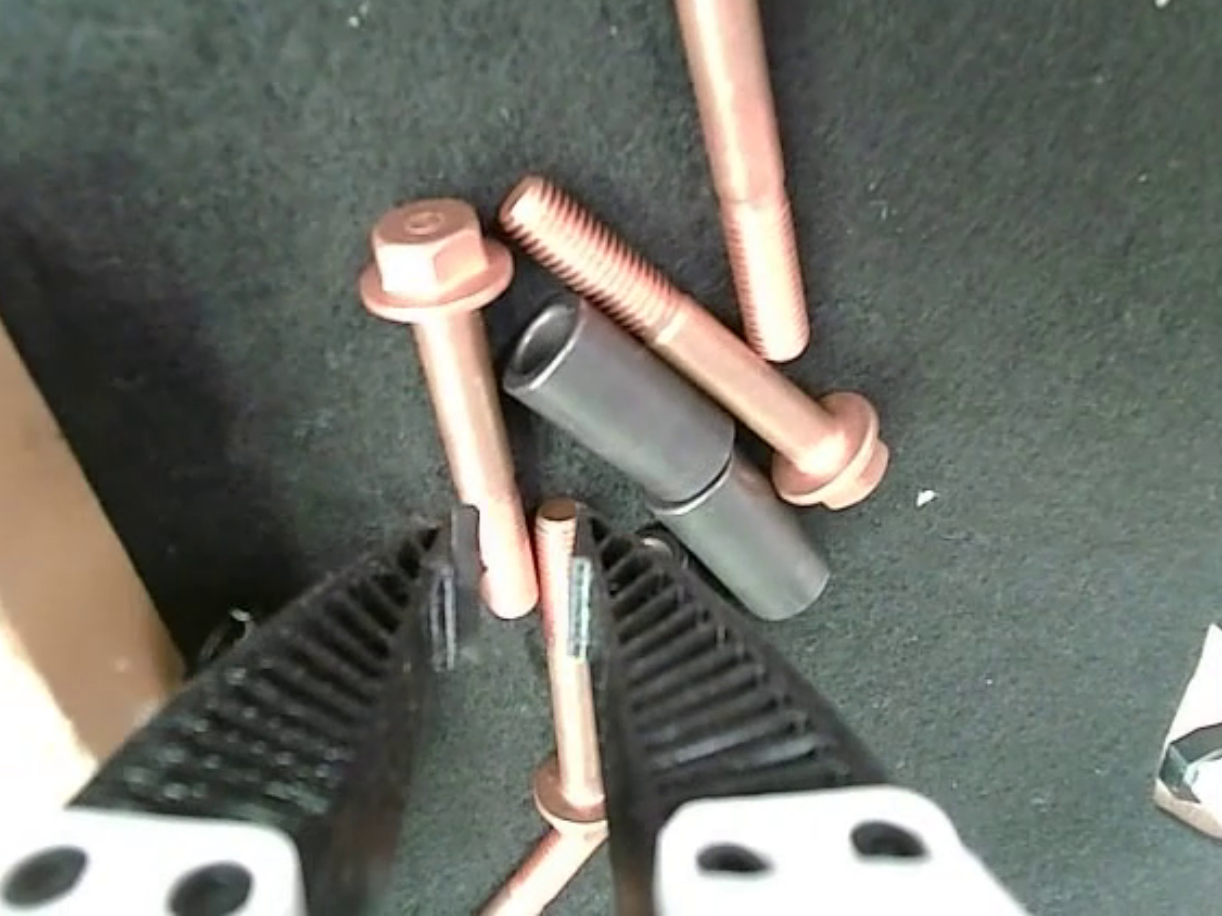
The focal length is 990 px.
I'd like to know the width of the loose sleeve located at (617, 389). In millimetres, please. around 20 mm
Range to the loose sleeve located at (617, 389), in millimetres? around 162 mm
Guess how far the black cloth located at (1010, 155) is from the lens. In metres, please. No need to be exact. around 0.17 m
